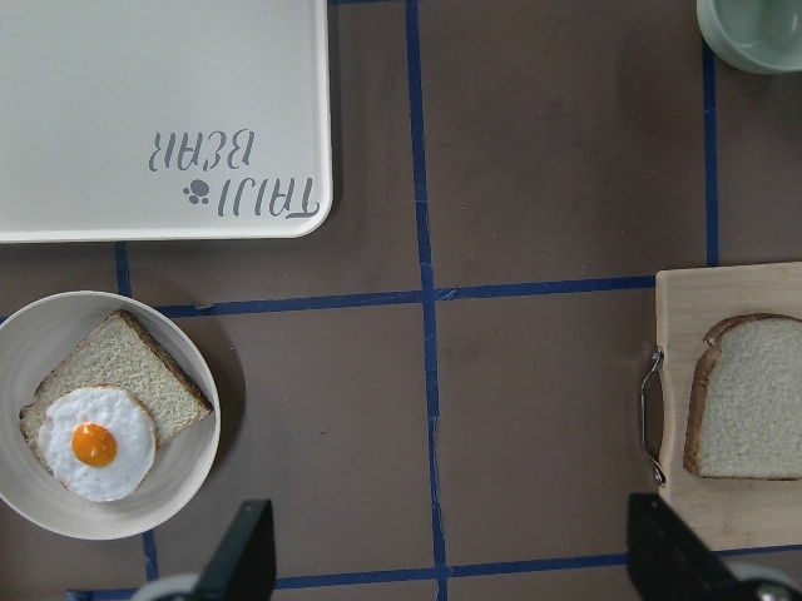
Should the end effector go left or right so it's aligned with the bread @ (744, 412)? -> right
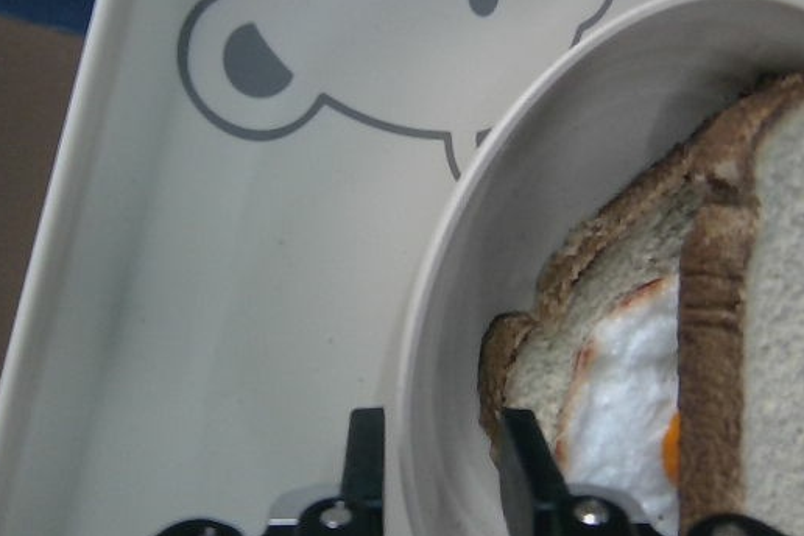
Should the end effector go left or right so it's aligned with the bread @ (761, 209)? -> right
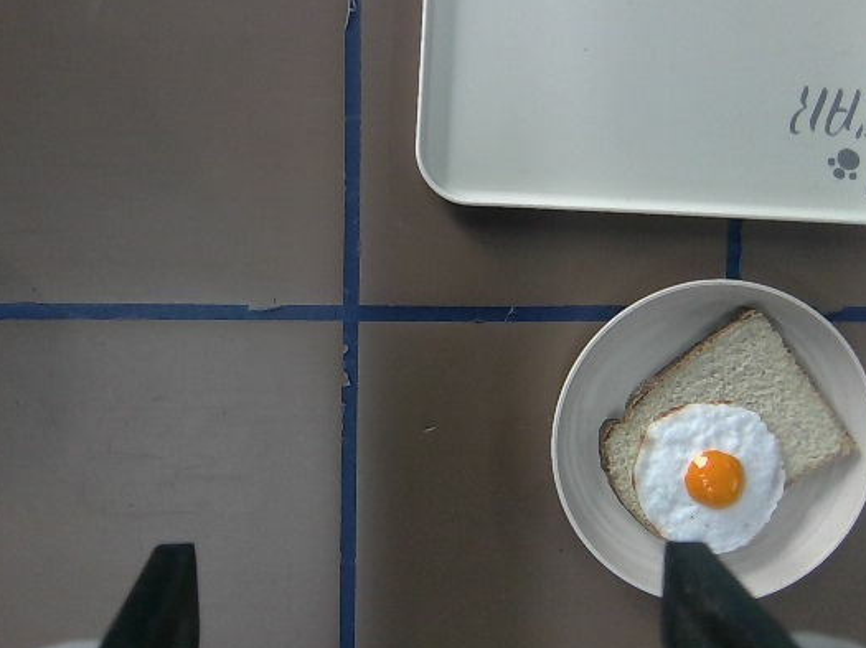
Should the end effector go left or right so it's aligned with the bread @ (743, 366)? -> right
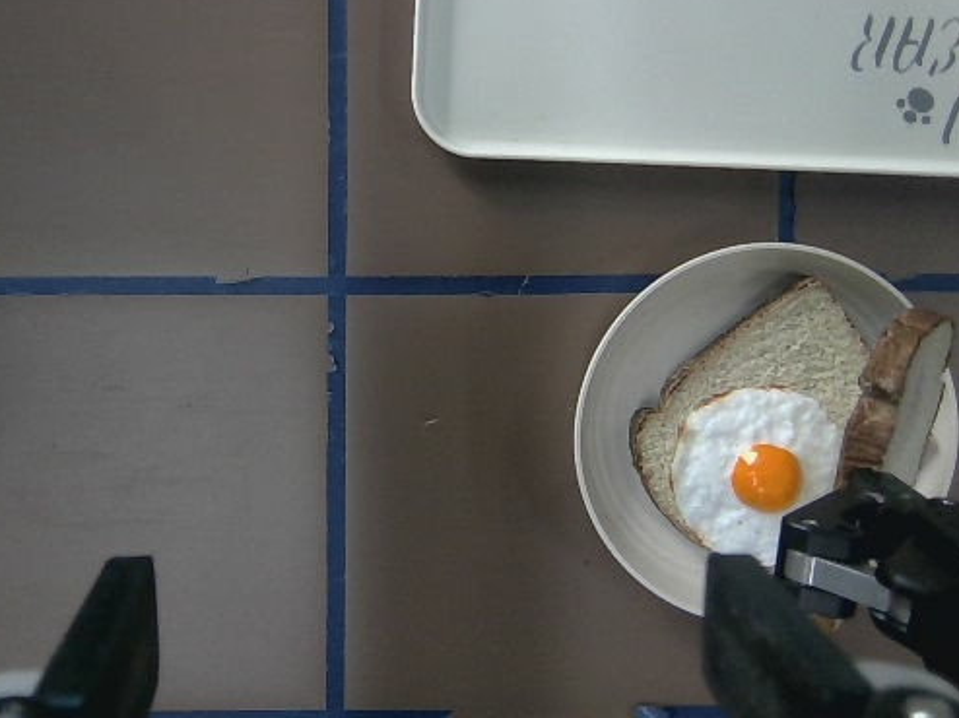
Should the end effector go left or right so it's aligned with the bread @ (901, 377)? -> right
